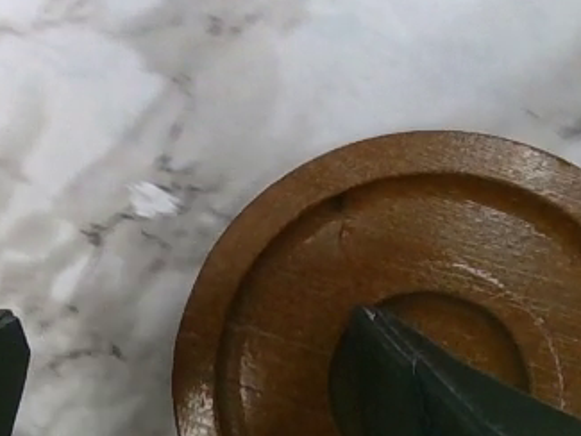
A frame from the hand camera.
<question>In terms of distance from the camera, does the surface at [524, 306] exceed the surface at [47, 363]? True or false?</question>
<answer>False.</answer>
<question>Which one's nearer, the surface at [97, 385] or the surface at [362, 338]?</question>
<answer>The surface at [362, 338].</answer>
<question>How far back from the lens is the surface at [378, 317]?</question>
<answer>0.137 metres.</answer>
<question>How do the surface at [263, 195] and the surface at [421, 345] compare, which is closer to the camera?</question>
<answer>The surface at [421, 345].</answer>
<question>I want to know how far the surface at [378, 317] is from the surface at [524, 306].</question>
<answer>0.031 metres.</answer>
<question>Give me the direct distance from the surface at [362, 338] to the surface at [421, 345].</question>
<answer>0.021 metres.</answer>
